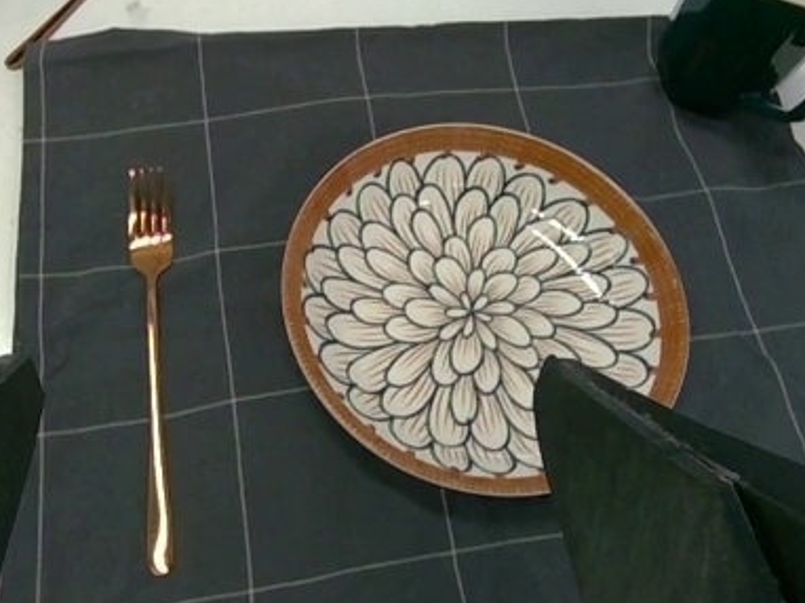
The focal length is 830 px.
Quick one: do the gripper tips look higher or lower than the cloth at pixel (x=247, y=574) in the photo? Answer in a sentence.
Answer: In the photo, the gripper tips appear higher than the cloth at pixel (x=247, y=574).
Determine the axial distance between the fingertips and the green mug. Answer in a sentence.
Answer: The along-axis distance from the fingertips to the green mug works out to 29.7 cm.
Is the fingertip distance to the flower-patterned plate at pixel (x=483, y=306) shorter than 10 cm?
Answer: No.
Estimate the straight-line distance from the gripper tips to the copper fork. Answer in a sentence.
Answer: The copper fork lies roughly 28.0 cm from the fingertips.
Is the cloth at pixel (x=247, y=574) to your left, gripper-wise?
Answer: Yes.
